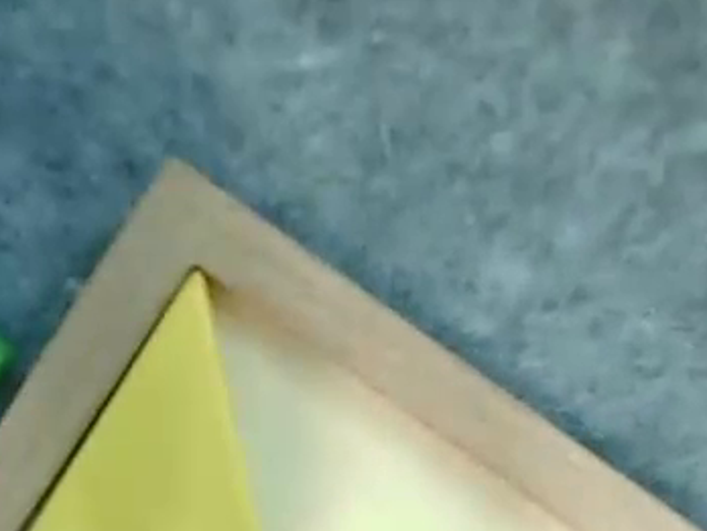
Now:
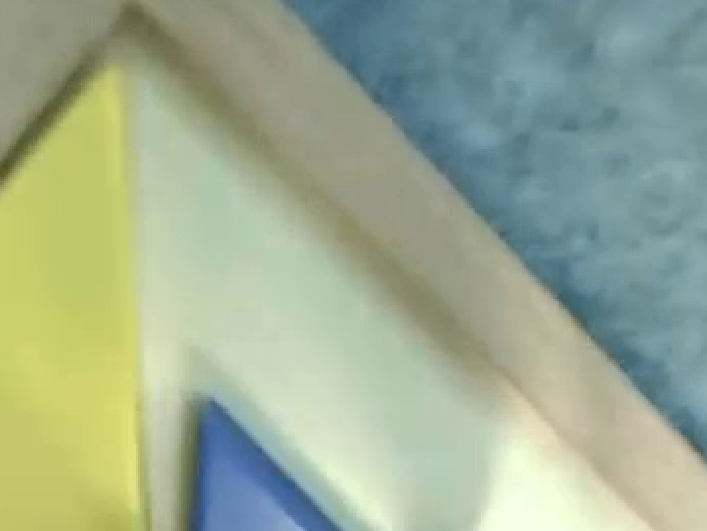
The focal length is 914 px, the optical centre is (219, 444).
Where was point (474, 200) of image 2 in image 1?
[486, 374]
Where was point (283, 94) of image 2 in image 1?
[316, 315]
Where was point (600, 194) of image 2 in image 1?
[589, 354]
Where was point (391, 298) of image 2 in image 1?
[434, 462]
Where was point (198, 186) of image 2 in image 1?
[260, 395]
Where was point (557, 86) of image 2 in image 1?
[531, 278]
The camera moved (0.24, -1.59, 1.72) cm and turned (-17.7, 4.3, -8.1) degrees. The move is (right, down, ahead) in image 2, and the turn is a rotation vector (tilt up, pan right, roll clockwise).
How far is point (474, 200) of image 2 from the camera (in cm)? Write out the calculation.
In image 1: (486, 374)
Lens distortion: small
Without the rotation = (486, 374) rotated by (17.7, -4.3, 8.1) degrees = (456, 116)
Disparity in y = 116 - 200 = -84 px
Pixels from centre = 116 - 444 = -328 px
Depth = (focal length * move down - pixels from centre * move ahead) / disparity = (914 * (-1.59) - (-328) * 1.72) / (-84) = (-1453.26 - (-564.16)) / (-84) = -889.1 / (-84) = 10.6 cm
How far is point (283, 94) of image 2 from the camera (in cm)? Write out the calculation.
In image 1: (316, 315)
Lens distortion: small
Without the rotation = (316, 315) rotated by (17.7, -4.3, 8.1) degrees = (293, 18)
Disparity in y = 18 - 94 = -76 px
Pixels from centre = 18 - 444 = -426 px
Depth = (focal length * move down - pixels from centre * move ahead) / disparity = (914 * (-1.59) - (-426) * 1.72) / (-76) = (-1453.26 - (-732.72)) / (-76) = -720.54 / (-76) = 9.5 cm
